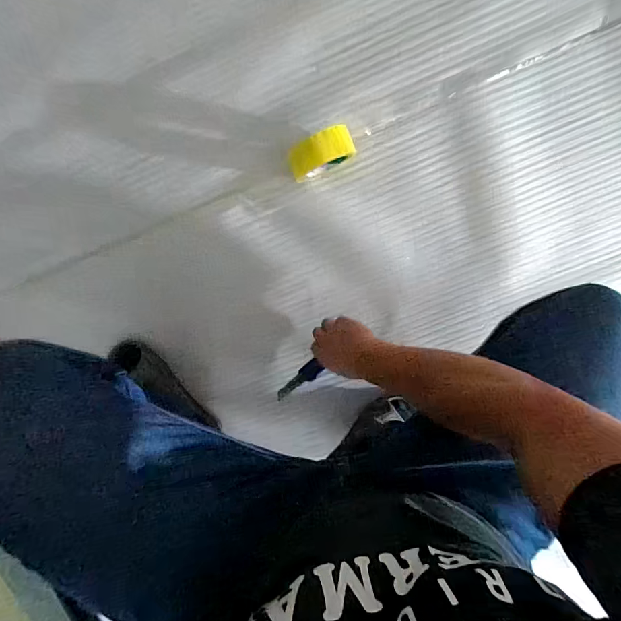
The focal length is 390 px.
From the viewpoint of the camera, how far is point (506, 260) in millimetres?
717

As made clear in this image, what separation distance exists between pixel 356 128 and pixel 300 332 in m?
0.373

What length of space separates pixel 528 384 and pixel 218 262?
1.763ft

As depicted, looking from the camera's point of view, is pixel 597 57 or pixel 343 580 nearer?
pixel 343 580

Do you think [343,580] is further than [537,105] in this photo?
No

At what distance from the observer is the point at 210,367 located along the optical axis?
2.413 ft

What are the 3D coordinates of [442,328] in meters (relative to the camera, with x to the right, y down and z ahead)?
(0.250, 0.034, 0.737)

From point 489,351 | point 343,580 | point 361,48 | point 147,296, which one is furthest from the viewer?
point 147,296

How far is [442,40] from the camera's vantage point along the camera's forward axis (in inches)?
25.12

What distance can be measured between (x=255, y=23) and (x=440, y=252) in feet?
1.598

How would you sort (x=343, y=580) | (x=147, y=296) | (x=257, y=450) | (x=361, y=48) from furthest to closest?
1. (x=147, y=296)
2. (x=361, y=48)
3. (x=257, y=450)
4. (x=343, y=580)

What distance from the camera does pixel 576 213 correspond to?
705 millimetres

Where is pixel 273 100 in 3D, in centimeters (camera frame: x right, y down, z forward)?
(-6.2, -35.5, 65.8)

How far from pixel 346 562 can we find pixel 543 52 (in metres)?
0.814

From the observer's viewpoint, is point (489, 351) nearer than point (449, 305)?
Yes

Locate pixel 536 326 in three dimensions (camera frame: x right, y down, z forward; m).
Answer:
(0.302, 0.021, 0.518)

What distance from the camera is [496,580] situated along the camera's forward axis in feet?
0.710

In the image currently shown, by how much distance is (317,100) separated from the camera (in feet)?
2.167

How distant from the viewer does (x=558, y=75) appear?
67.0 centimetres

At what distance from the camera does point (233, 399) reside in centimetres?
72.7

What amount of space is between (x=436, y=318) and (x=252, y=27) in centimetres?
58.5

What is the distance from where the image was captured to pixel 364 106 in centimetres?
66.2

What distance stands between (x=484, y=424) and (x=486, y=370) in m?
0.055
